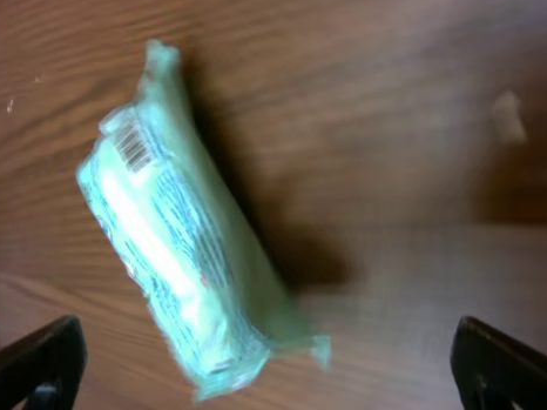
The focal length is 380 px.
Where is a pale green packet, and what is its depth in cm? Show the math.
Pixel: (229, 320)
Edge pixels: (122, 107), (260, 369)
Apparent size = √((260 - 122)² + (369 - 107)²) = 296 px
Real size ≈ 11.2 cm
Distance = focal length · real size / apparent size = 380 · 11.2 / 296 = 14.4 cm
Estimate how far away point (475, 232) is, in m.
0.119
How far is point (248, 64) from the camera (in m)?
0.139
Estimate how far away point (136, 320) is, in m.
0.220
